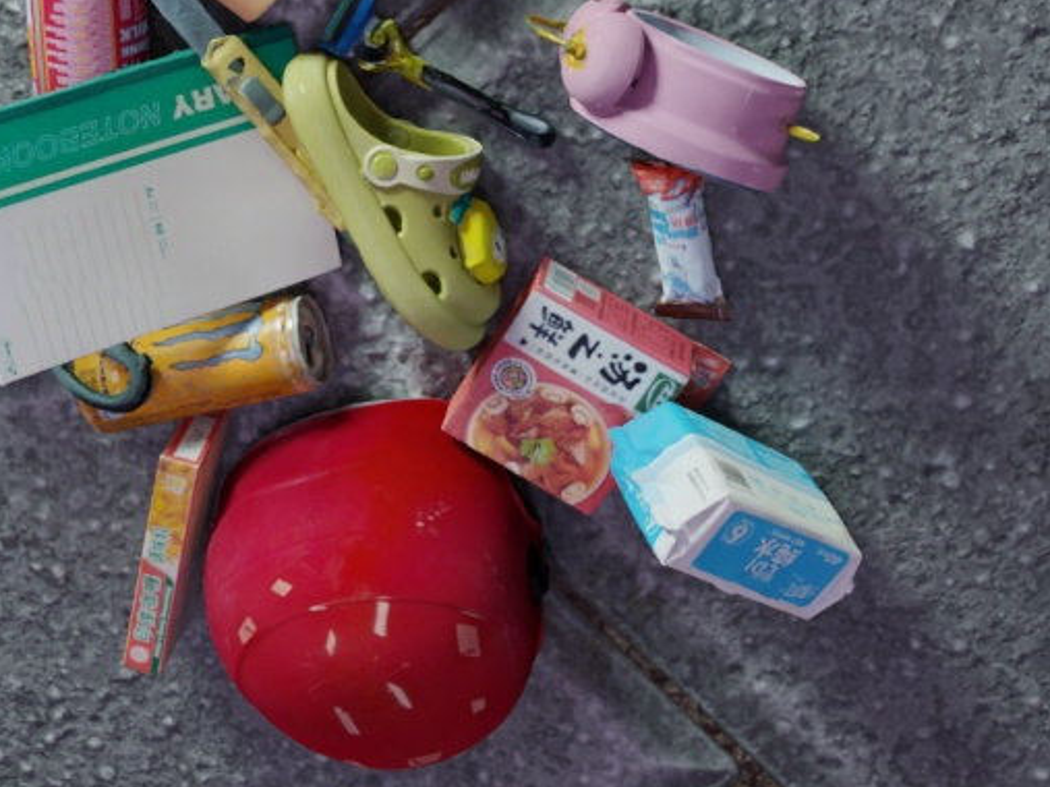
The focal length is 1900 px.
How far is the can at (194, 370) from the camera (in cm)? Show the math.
Edges: (80, 407), (329, 332)
Actual span: about 15.4 cm
Apparent span = sqrt((329 - 80)^2 + (407 - 332)^2) = 260 px
Depth = focal length * actual span / apparent span = 1900 * 15.4 / 260 = 112.5 cm
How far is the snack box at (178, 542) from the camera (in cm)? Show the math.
Edges: (198, 415), (146, 674)
Actual span: about 16.2 cm
Apparent span = sqrt((198 - 146)^2 + (674 - 415)^2) = 264 px
Depth = focal length * actual span / apparent span = 1900 * 16.2 / 264 = 116.6 cm
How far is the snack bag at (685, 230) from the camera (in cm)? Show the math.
Edges: (667, 164), (694, 318)
Actual span: about 8.7 cm
Apparent span = sqrt((694 - 667)^2 + (318 - 164)^2) = 156 px
Depth = focal length * actual span / apparent span = 1900 * 8.7 / 156 = 106.0 cm
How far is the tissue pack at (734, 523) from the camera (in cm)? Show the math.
Edges: (611, 457), (858, 569)
Actual span: about 15.1 cm
Apparent span = sqrt((858 - 611)^2 + (569 - 457)^2) = 271 px
Depth = focal length * actual span / apparent span = 1900 * 15.1 / 271 = 105.9 cm
